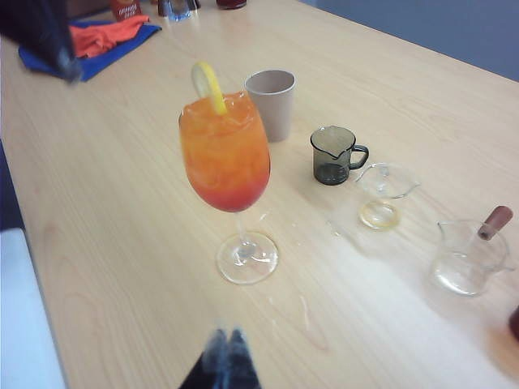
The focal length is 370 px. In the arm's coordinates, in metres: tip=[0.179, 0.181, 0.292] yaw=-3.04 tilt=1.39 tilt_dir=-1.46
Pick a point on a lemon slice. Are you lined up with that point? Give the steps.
Lemon slice: at (208, 86)
Spot straight below the gripper: below the picture
Gap right in the picture ≈ -0.043 m
Gap up in the picture ≈ 0.231 m
Picture right, in the arm's axes = (cos(yaw), sin(yaw)) = (cos(-3.04), sin(-3.04)) = (-0.995, -0.101)
Picture up, in the arm's axes = (-sin(yaw), cos(yaw)) = (0.101, -0.995)
Move = gap right · picture right + gap up · picture up = -0.043 · (-0.995, -0.101) + 0.231 · (0.101, -0.995) = (0.066, -0.226) m
Target = tip + move = (0.179, 0.181) + (0.066, -0.226) = (0.245, -0.045) m
Distance to move = √(0.066² + (-0.226)²) = 0.235 m
Lined up (within 0.02 m)? 0.235 ≥ 0.02, so no
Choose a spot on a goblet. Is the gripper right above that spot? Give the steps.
Goblet: at (226, 153)
Spot straight below the gripper: below the picture
Gap right in the picture ≈ -0.028 m
Gap up in the picture ≈ 0.188 m
Picture right, in the arm's axes = (cos(yaw), sin(yaw)) = (cos(-3.04), sin(-3.04)) = (-0.995, -0.101)
Picture up, in the arm's axes = (-sin(yaw), cos(yaw)) = (0.101, -0.995)
Move = gap right · picture right + gap up · picture up = -0.028 · (-0.995, -0.101) + 0.188 · (0.101, -0.995) = (0.047, -0.184) m
Target = tip + move = (0.179, 0.181) + (0.047, -0.184) = (0.226, -0.003) m
Distance to move = √(0.047² + (-0.184)²) = 0.190 m
Lined up (within 0.02 m)? 0.190 ≥ 0.02, so no
